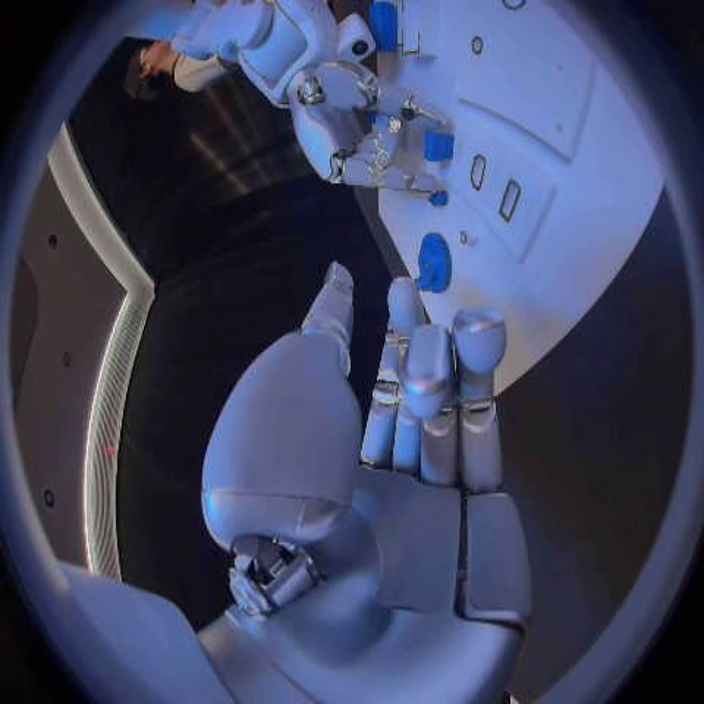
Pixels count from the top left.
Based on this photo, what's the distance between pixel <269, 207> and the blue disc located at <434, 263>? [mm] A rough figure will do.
Somewhere around 1301 millimetres.

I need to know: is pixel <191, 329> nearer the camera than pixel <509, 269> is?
no

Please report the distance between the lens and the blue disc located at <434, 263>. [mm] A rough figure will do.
Its depth is about 221 millimetres.

